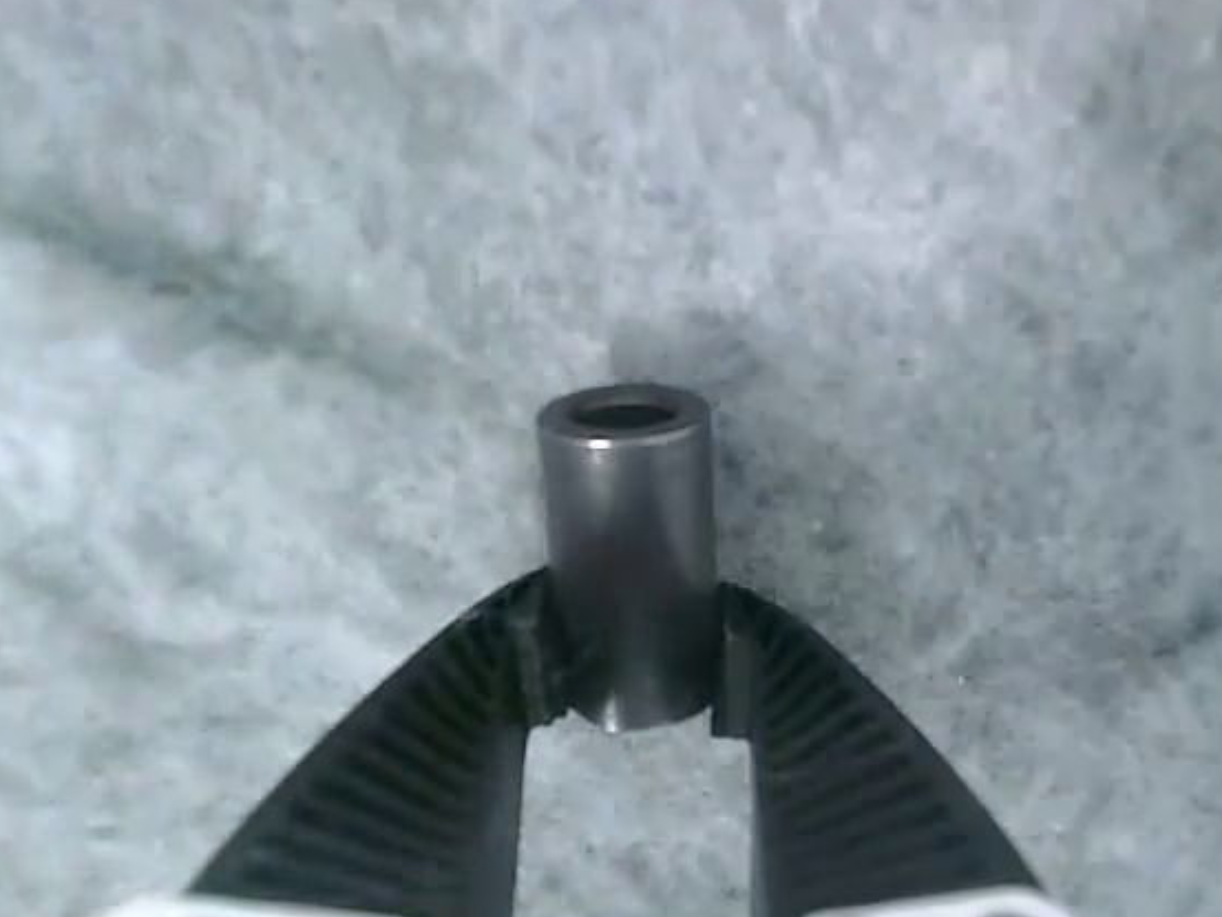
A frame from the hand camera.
| length estimate for the dark sleeve at (626, 502) (cm) | 4 |
| the dark sleeve at (626, 502)_width (cm) | 2 |
| the dark sleeve at (626, 502) depth from viewpoint (cm) | 10 |
